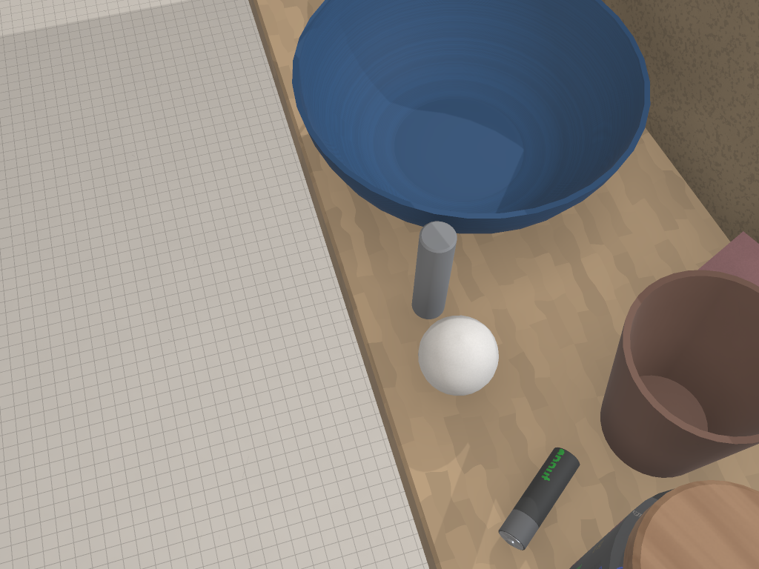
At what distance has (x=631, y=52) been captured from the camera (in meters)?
0.454

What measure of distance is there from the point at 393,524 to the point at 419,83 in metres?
0.721

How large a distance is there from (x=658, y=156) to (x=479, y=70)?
12.2 cm

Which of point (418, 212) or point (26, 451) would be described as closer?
point (418, 212)

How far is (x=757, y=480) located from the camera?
0.403 metres

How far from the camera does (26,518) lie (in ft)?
3.553

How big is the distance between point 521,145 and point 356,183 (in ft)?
0.450

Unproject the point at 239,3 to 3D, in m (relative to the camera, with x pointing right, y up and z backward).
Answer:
(-0.263, 0.530, -1.562)

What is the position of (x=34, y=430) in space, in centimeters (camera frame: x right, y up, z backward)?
(-47.5, -20.2, -114.2)

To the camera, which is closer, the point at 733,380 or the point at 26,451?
the point at 733,380

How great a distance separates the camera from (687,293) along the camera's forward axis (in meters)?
0.370

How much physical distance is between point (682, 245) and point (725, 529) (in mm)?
234

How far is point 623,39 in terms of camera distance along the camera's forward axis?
45.9 centimetres

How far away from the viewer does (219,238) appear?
1302 mm

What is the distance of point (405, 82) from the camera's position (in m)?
0.514

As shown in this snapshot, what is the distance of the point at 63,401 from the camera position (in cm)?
116.4

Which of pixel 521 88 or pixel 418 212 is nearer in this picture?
pixel 418 212
